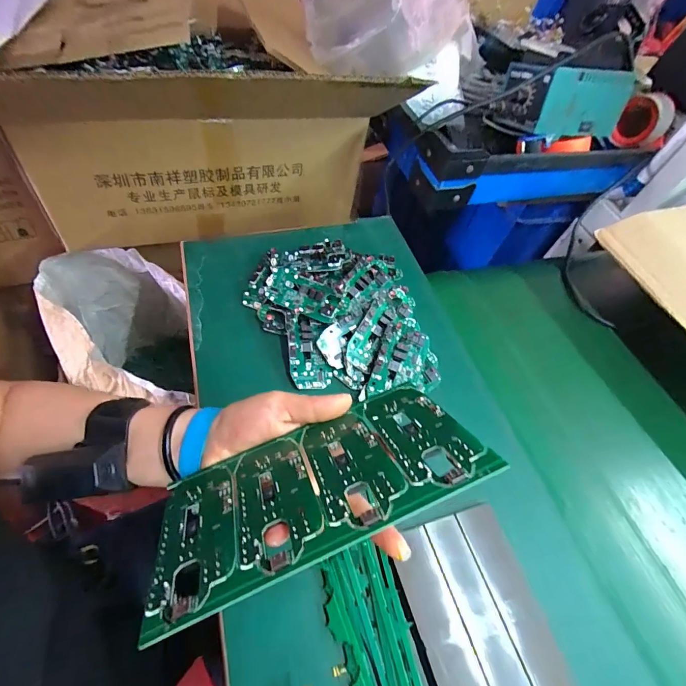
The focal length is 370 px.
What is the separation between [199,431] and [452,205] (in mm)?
500

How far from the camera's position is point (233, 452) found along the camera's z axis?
26.4cm

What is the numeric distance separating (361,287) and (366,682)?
13.49 inches

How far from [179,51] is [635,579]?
0.78 meters

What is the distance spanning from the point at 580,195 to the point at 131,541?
2.873 feet

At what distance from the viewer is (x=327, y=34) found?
0.65 metres

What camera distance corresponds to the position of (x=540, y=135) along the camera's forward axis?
0.57 meters

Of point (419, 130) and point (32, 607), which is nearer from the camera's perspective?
point (32, 607)

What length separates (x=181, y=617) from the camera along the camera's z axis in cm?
16.4

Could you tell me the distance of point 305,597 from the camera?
286 mm

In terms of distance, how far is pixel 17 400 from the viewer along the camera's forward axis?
287 mm

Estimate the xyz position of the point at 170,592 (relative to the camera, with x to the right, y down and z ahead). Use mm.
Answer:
(-87, 125, 181)

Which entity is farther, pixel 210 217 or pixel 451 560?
pixel 210 217

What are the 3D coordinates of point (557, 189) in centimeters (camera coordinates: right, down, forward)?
(34.6, -25.1, 63.0)

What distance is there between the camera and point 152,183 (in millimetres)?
524

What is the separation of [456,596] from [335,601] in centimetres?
9.4

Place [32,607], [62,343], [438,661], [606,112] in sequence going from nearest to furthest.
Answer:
[32,607], [438,661], [62,343], [606,112]

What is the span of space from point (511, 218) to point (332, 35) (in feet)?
1.52

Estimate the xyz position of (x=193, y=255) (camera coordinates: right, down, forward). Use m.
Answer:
(-0.189, -0.109, 0.452)

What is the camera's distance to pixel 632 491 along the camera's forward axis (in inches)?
15.41

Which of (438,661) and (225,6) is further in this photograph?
(225,6)

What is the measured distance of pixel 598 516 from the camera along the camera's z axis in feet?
1.25

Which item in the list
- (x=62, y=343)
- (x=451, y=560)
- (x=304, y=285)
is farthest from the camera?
(x=62, y=343)
